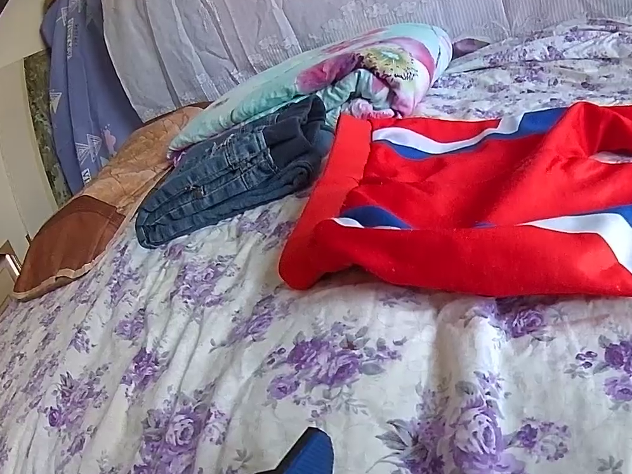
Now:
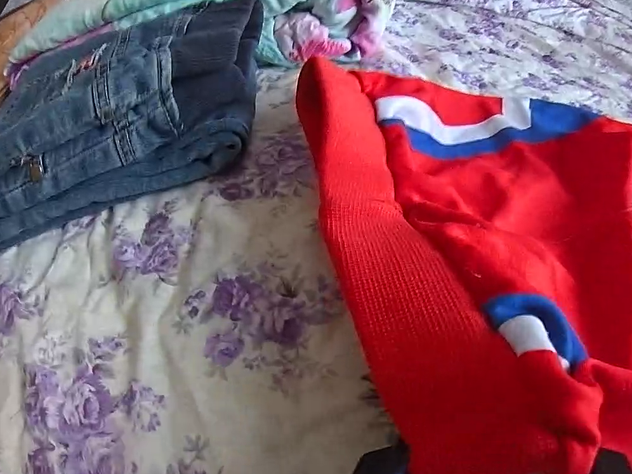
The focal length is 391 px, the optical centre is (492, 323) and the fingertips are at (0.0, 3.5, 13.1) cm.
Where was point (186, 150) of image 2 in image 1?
[279, 179]
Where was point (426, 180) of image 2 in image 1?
[385, 165]
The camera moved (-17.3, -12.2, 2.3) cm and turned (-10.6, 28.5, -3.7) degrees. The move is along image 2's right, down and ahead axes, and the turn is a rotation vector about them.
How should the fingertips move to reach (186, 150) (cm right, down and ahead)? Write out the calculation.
Same point in image 1: (279, 179)
Lens distortion: too large to triangulate
Estimated depth: about 14.0 cm
Right of the camera: about -15.8 cm
Down from the camera: about -8.9 cm
Offset = (right, down, depth) - fingertips = (-15.8, -8.9, 14.0) - (0.0, 3.5, 13.1) = (-15.8, -12.4, 0.9) cm
Between the fingers? no
